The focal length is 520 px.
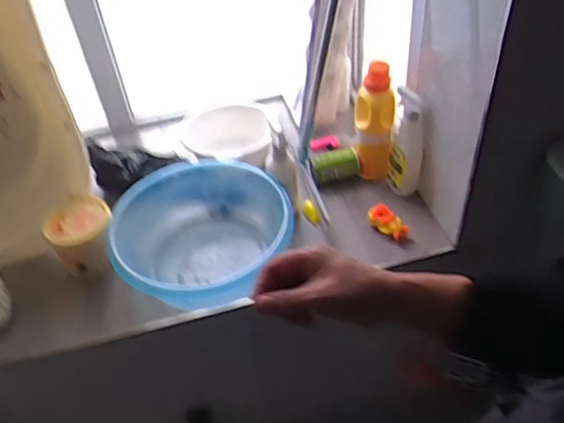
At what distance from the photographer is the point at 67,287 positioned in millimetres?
1117

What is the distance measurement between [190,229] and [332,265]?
0.788 m

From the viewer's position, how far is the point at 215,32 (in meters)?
1.460

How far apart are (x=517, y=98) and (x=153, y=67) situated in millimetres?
959

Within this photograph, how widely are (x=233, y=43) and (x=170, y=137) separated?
0.322m

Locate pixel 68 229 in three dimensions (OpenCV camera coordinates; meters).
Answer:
(-0.430, 0.037, 1.055)

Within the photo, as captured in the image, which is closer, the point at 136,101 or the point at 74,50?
the point at 74,50

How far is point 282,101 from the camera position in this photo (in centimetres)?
158.7

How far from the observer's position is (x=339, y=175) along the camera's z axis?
1256mm

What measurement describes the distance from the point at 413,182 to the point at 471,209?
158 millimetres

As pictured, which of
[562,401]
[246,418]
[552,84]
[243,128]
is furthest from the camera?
[243,128]

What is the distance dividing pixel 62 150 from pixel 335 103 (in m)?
0.717

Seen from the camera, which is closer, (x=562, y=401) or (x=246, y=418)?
(x=562, y=401)

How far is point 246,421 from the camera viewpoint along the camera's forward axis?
1.305 metres

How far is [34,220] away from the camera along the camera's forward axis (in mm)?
1130

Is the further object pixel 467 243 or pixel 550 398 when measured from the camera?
pixel 467 243

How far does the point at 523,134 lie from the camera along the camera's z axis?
45.98 inches

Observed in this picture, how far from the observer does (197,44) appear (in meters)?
1.472

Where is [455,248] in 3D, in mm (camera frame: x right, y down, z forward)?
(368, 79, 1106)

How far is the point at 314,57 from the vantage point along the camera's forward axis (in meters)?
1.280

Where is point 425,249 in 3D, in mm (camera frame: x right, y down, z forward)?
(308, 82, 1115)

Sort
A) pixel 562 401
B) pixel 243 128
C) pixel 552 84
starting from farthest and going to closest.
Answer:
pixel 243 128, pixel 552 84, pixel 562 401

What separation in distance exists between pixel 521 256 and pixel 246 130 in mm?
773
